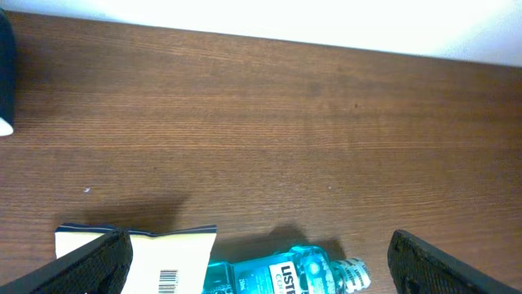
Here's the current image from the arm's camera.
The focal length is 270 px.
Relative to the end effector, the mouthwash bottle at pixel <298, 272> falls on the right.
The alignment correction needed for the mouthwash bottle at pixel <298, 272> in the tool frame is 1.5 inches right and 5.6 inches down.
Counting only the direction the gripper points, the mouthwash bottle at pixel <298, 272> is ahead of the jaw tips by 4.2 inches.
